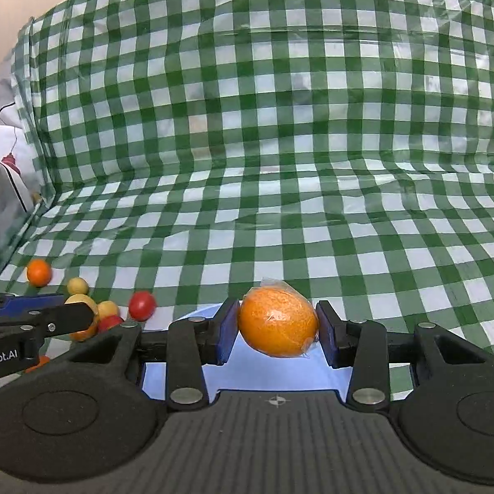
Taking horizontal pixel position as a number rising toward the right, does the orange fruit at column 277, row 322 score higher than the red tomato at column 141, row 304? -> yes
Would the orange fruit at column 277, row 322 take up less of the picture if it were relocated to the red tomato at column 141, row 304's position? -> yes
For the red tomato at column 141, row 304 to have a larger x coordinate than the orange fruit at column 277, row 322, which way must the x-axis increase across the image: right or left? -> left
